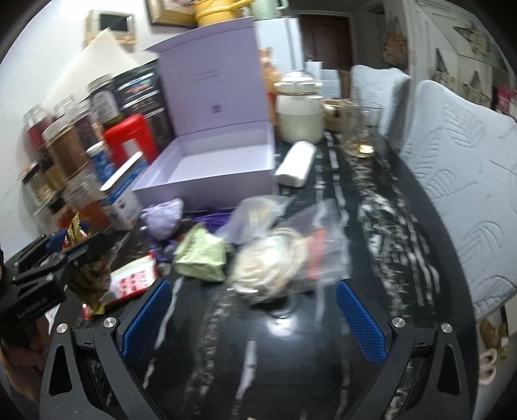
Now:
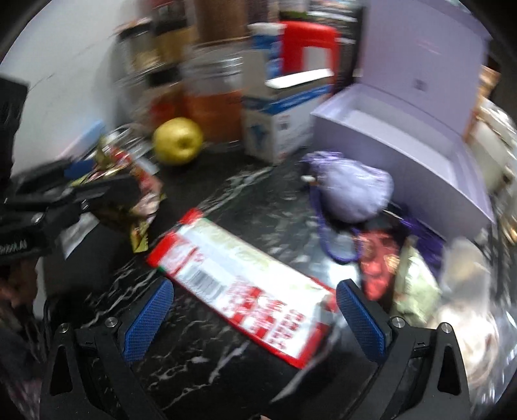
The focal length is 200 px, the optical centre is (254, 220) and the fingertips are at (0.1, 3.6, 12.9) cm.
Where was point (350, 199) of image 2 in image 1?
[158, 226]
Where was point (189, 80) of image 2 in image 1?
[71, 202]
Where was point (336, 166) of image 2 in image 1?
[148, 213]
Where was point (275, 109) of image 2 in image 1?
[112, 200]
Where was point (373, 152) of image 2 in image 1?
[168, 191]
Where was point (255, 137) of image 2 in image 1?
[114, 219]
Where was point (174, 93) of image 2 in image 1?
[67, 212]
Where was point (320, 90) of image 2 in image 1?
[139, 168]
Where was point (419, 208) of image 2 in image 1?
[218, 201]
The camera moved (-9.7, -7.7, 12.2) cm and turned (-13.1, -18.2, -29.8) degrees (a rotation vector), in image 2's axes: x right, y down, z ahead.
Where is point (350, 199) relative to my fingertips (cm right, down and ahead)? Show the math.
Match in image 1: (158, 226)
Lens distortion: too large to triangulate
Depth by eye ≈ 14.2 cm
Right of the camera ≈ 7.5 cm
Down from the camera ≈ -1.7 cm
From the fingertips = (right, down, depth) - fingertips = (7.5, -1.7, 14.2) - (0.1, 3.6, 12.9) = (7.4, -5.3, 1.3) cm
Between the fingers? no
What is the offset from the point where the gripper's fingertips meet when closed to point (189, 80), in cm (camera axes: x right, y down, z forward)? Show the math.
Match in image 1: (71, 202)
Lens distortion: too large to triangulate
Depth by eye ≈ 16.1 cm
Right of the camera ≈ -6.8 cm
Down from the camera ≈ -14.5 cm
From the fingertips = (right, down, depth) - fingertips = (-6.8, -14.5, 16.1) - (0.1, 3.6, 12.9) = (-6.9, -18.1, 3.2) cm
Between the fingers? no
